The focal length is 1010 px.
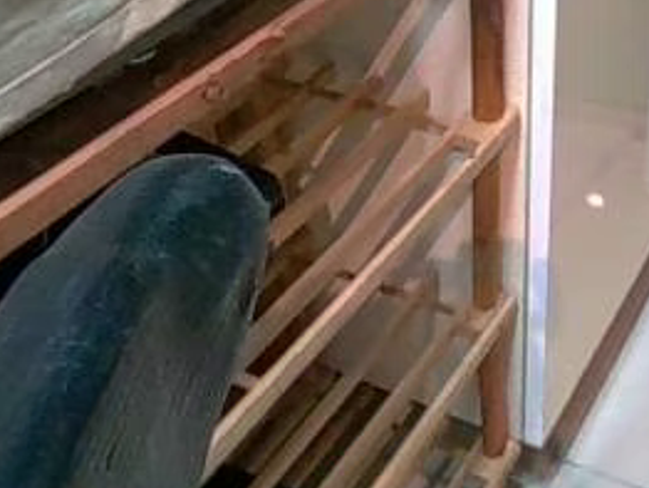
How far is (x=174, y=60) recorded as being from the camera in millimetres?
428

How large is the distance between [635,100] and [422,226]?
1.072 ft

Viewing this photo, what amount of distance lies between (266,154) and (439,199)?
0.124 metres

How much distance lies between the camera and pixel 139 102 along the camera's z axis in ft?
1.357

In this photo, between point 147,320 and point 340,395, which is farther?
point 340,395

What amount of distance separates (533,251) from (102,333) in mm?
754

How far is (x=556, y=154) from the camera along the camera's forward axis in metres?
0.751

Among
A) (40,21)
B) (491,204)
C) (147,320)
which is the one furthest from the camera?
(491,204)

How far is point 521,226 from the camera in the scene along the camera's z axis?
31.13 inches

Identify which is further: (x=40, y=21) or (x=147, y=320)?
(x=40, y=21)

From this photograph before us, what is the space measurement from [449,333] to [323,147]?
0.665 ft

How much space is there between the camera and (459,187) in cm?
69.0

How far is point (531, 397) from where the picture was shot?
3.015 ft

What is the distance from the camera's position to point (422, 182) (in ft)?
2.310

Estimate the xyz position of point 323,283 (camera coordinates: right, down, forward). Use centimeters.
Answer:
(0.1, 2.3, 62.5)

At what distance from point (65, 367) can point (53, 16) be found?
315mm

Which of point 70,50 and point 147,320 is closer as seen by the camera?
point 147,320

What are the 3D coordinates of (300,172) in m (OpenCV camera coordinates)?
(-0.015, -0.051, 0.713)

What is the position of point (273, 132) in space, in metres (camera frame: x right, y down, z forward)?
(-0.034, -0.077, 0.693)

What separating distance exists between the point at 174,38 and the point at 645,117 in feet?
1.987

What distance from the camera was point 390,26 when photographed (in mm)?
703

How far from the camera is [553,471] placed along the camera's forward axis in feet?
3.284

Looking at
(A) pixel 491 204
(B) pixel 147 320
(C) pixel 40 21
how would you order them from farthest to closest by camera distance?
(A) pixel 491 204, (C) pixel 40 21, (B) pixel 147 320
